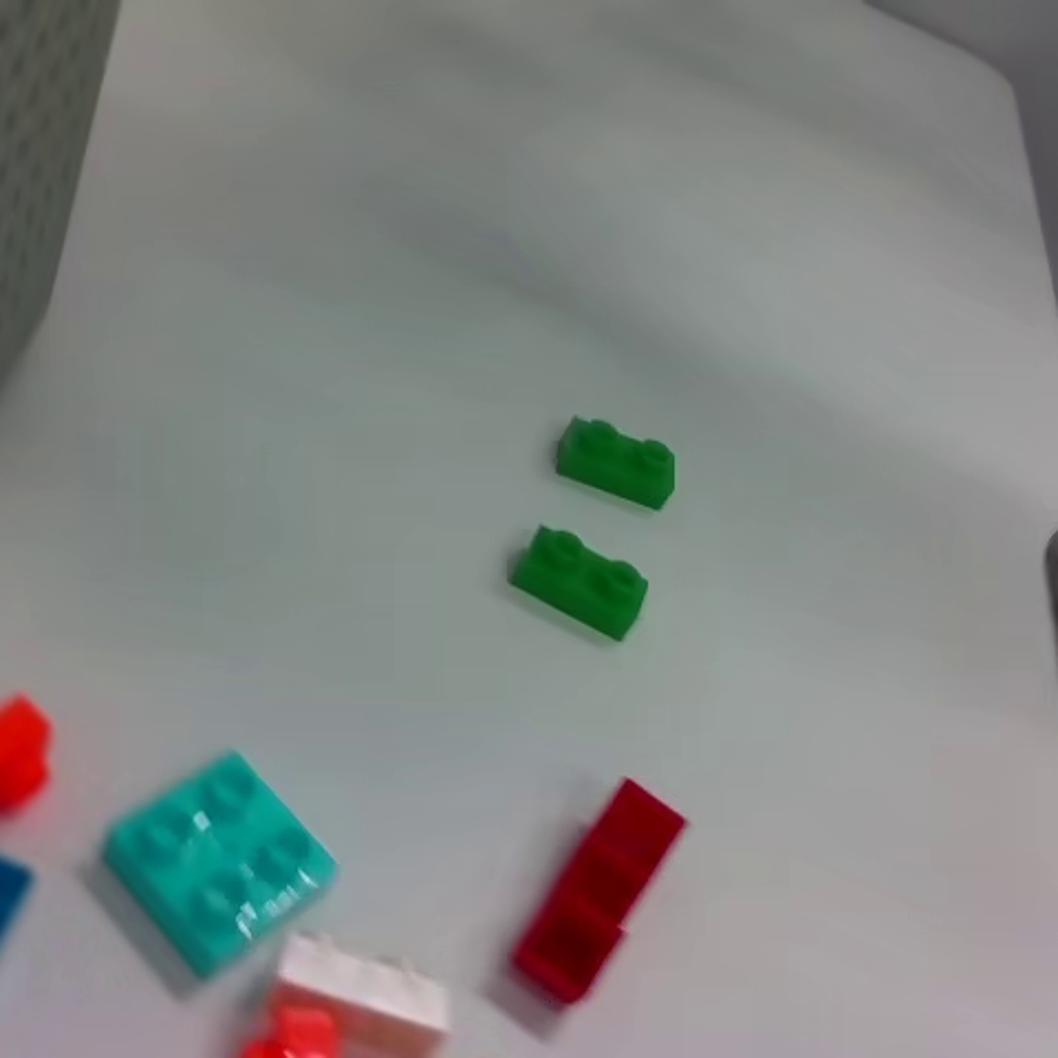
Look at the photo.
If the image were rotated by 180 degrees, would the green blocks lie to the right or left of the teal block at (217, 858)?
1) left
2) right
1

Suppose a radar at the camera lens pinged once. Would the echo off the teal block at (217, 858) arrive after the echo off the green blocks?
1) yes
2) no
2

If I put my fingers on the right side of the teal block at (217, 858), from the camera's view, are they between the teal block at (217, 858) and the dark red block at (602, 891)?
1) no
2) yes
2

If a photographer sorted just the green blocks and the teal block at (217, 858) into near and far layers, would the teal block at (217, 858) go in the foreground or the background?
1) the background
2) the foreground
2

